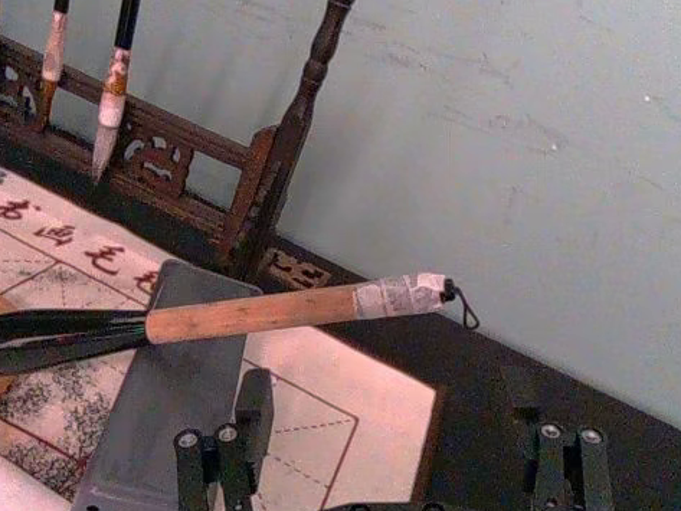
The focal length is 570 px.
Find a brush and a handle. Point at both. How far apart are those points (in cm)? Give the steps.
Brush: at (111, 108), depth ~ 31.0 cm
Handle: at (418, 292), depth ~ 20.4 cm
Offset across the image ~ 17.9 cm
Depth offset = 31.0 - 20.4 = 10.6 cm
Total distance = sqrt(offset across the image**2 + depth offset**2) = sqrt(17.9**2 + 10.6**2) = 20.8 cm
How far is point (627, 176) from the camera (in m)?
0.381
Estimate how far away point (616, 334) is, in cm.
42.1
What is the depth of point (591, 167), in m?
0.386
